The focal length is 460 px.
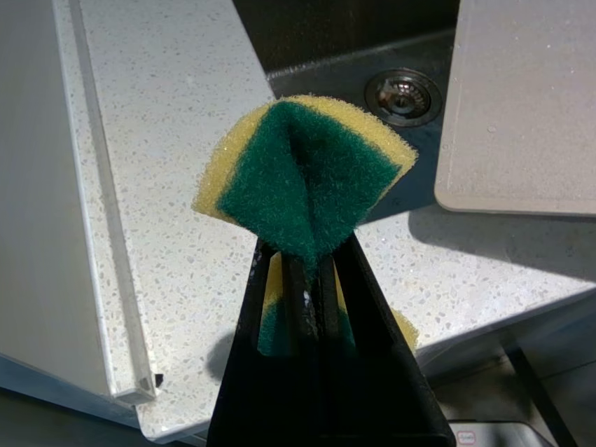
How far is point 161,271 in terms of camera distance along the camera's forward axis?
0.329 metres

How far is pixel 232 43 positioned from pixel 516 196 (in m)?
0.309

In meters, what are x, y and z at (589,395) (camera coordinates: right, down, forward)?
(0.552, 0.327, 0.894)

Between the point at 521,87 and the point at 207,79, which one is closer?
the point at 521,87

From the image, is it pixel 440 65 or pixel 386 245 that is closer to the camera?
pixel 386 245

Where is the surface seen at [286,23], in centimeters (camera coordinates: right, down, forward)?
(-1.8, -29.0, 66.8)

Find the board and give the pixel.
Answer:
[578,89]

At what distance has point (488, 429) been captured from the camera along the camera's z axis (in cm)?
93.1

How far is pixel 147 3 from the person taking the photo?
1.579ft

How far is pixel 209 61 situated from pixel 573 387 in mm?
927

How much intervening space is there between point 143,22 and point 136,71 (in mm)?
72

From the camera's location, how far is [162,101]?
1.351 ft

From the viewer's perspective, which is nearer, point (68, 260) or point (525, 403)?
point (68, 260)

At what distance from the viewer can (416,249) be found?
0.346 meters

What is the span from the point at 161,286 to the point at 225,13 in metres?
0.312

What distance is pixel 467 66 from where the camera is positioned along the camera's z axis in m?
0.339

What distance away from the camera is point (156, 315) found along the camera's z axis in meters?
0.313

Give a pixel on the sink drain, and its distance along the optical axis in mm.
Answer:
(403, 96), 731 mm

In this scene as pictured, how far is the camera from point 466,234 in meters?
0.356
